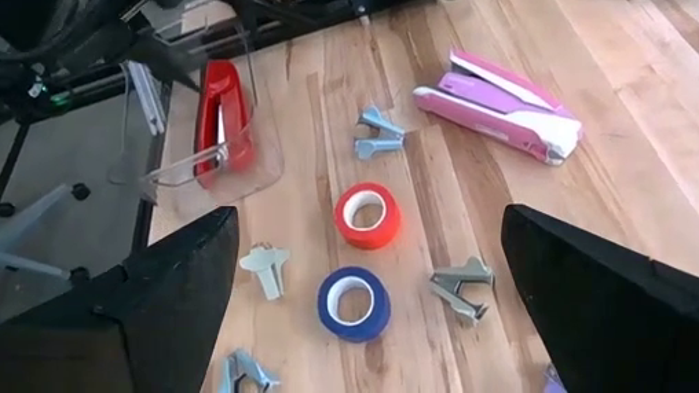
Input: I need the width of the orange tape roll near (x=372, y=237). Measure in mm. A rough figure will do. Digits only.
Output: 66
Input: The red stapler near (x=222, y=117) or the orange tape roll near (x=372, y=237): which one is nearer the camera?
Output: orange tape roll
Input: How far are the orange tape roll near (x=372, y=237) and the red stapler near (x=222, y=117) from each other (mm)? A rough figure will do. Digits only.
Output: 254
